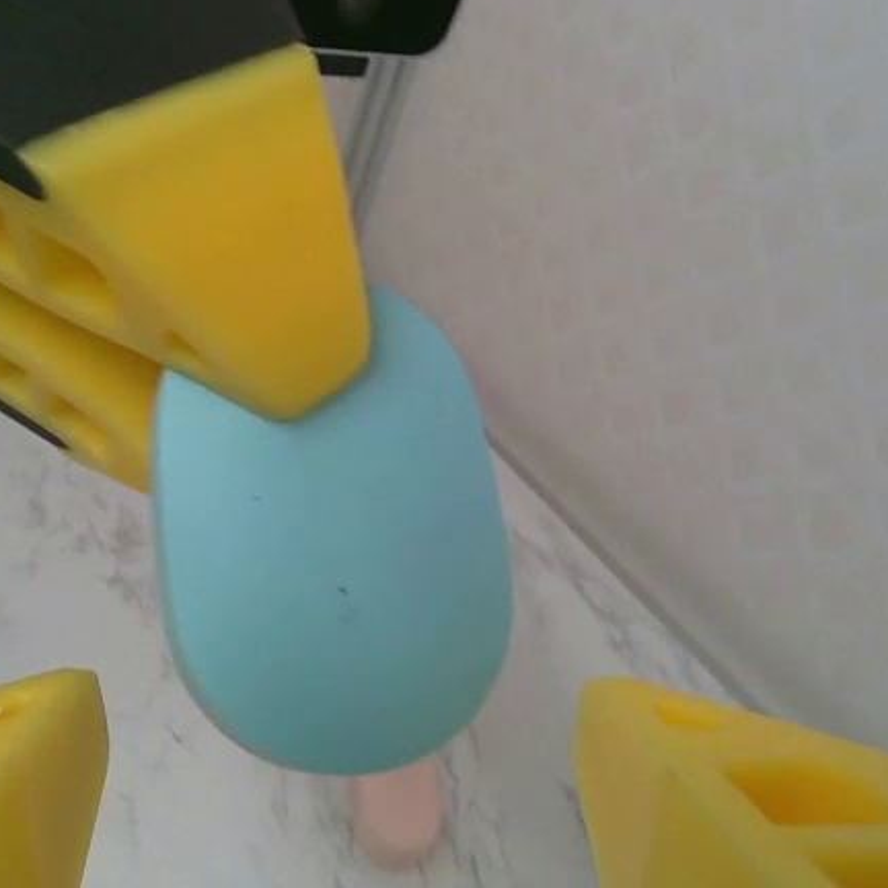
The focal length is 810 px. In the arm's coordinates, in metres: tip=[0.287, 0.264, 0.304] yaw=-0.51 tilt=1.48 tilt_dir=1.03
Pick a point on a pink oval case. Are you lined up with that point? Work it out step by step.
Pink oval case: pixel (399, 821)
Spot straight below the gripper: (340, 709)
Error right in the picture ≈ 0.108 m
Error up in the picture ≈ 0.157 m, after correcting for the viewing angle (in raw pixels, the point is below the landing spot)
Picture right, in the arm's axes = (cos(yaw), sin(yaw)) = (cos(-0.51), sin(-0.51)) = (0.873, -0.488)
Picture up, in the arm's axes = (-sin(yaw), cos(yaw)) = (0.488, 0.873)
Move = error right × picture right + error up × picture up = 0.108 × (0.873, -0.488) + 0.157 × (0.488, 0.873) = (0.171, 0.084) m
Goal = tip + move = (0.287, 0.264) + (0.171, 0.084) = (0.458, 0.348) m
Length of the move = √(0.171² + 0.084²) = 0.191 m
Lined up (within 0.02 m)? 0.191 ≥ 0.02, so no
